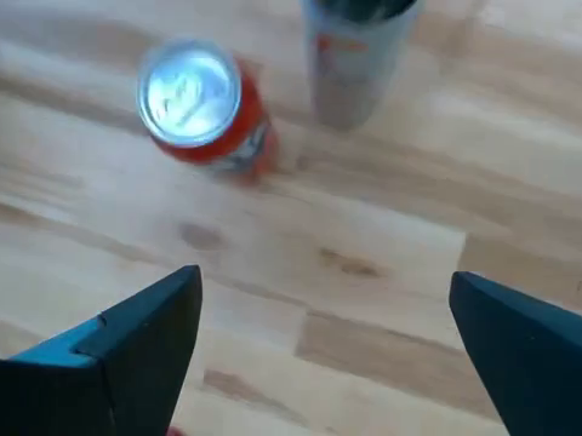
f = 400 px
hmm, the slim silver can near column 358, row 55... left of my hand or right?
right
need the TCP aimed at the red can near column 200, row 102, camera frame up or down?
up
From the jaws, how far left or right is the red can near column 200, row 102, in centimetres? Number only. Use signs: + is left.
6.0
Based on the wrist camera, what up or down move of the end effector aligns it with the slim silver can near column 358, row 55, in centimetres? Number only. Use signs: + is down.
-6.3
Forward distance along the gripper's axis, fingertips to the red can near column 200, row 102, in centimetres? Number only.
11.1
